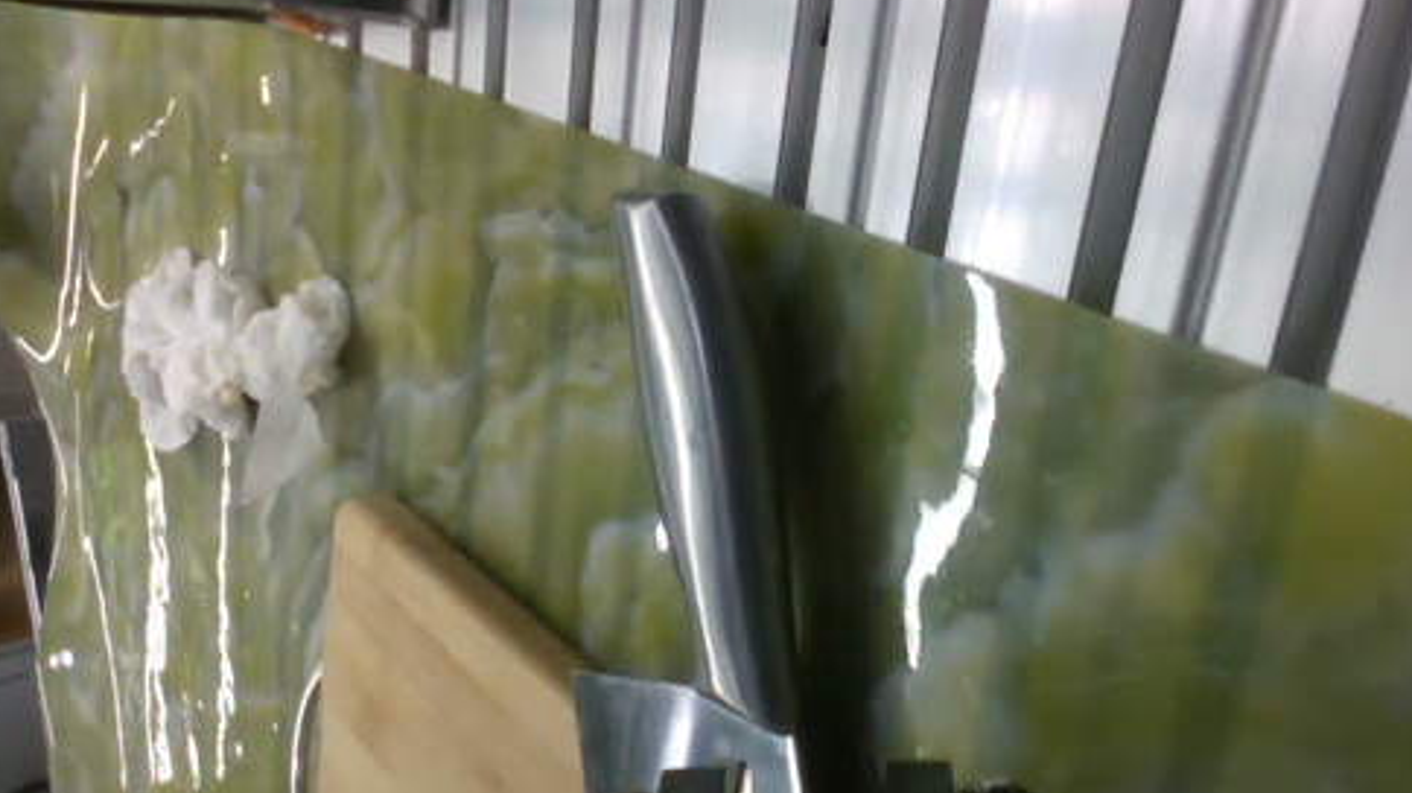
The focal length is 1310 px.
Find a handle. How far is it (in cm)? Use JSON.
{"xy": [695, 362], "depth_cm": 27.5}
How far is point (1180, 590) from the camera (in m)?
0.228
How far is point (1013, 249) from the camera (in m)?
0.245
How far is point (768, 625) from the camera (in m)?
0.277
